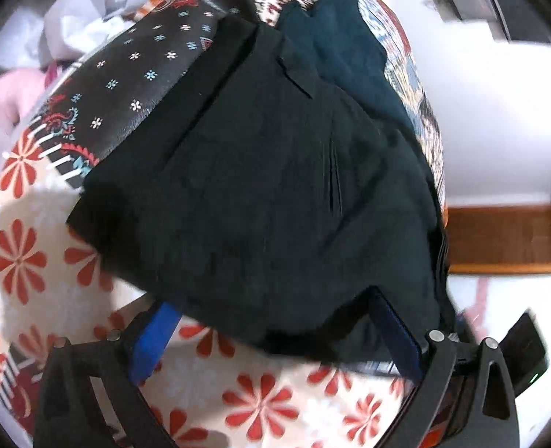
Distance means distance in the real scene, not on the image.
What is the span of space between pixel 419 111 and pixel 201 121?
2.373 ft

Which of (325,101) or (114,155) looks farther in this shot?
(325,101)

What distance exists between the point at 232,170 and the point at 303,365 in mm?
108

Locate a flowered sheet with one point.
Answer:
(55, 267)

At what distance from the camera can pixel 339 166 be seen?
0.145 metres

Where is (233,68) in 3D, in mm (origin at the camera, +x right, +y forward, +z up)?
(-25, 108, 91)

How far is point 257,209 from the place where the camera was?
0.111 metres

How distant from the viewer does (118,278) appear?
0.282 feet

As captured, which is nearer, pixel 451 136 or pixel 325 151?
pixel 325 151

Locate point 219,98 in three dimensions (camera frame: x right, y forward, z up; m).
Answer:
(-0.029, 0.103, 0.065)

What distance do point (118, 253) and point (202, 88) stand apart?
0.093 m

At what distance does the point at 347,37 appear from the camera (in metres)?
0.262

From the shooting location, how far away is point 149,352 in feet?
0.218

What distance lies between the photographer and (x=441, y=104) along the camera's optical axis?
3.813 feet

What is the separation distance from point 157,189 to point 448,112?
1938 mm

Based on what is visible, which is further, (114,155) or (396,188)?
(396,188)

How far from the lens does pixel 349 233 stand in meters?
0.132

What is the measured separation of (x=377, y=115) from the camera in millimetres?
250
